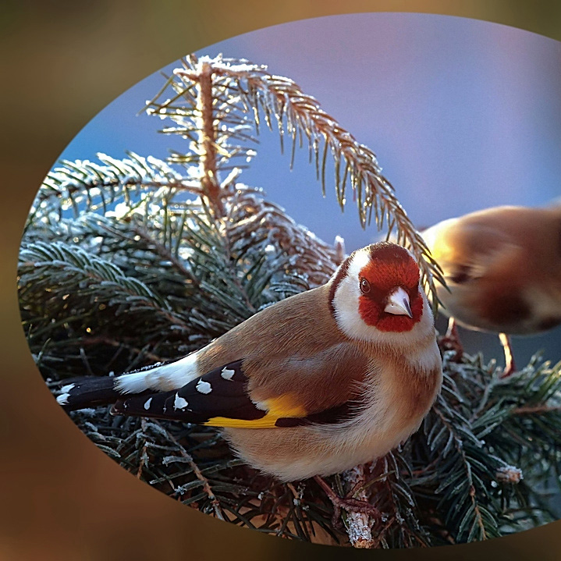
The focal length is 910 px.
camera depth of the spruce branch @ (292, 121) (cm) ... 25.6
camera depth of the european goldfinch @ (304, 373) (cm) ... 23.8
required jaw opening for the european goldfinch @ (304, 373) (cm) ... 5.3
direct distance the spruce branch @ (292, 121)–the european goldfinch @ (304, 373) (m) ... 0.071
